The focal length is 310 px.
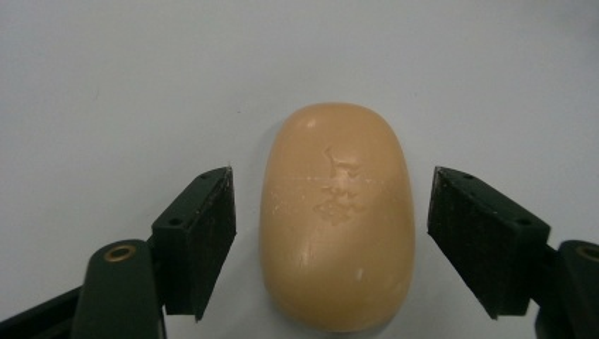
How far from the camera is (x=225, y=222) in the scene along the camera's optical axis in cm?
8.7

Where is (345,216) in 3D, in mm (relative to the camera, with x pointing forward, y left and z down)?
(105, -16, 16)

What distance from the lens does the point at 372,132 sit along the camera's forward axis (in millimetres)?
122

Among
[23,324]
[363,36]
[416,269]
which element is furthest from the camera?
[363,36]

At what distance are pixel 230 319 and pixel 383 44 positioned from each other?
0.535 ft

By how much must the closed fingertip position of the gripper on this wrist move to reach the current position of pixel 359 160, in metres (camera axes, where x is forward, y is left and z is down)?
(0.001, -0.013, -0.011)

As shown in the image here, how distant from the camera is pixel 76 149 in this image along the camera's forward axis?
5.92 inches

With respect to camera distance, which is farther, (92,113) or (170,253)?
(92,113)

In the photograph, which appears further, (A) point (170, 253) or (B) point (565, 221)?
(B) point (565, 221)

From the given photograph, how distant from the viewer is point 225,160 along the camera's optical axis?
14.5cm

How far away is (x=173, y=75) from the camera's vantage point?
0.17 m

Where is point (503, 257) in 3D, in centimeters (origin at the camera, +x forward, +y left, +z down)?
(6.8, -4.5, 2.0)

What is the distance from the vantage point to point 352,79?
6.57 inches

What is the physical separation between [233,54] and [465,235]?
0.15m

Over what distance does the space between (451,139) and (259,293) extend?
11.3 cm

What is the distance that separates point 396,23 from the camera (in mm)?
187

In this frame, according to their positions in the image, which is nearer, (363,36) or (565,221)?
(565,221)

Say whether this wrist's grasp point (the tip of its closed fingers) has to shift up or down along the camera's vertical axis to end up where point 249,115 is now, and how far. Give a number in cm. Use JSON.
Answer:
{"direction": "up", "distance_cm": 3.5}

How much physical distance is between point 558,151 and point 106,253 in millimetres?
184

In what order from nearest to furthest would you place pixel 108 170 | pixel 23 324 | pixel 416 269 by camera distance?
1. pixel 23 324
2. pixel 416 269
3. pixel 108 170

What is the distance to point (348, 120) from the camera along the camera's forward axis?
0.12m

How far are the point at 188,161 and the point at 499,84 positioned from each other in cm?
16.7

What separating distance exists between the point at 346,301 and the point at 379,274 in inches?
0.53

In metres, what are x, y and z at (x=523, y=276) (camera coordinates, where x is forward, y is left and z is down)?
(0.066, -0.049, 0.023)

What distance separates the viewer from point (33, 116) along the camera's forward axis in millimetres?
161

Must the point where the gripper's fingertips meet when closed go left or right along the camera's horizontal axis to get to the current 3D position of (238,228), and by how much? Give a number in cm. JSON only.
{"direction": "left", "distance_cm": 3.6}

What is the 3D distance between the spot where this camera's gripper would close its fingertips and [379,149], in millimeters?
26
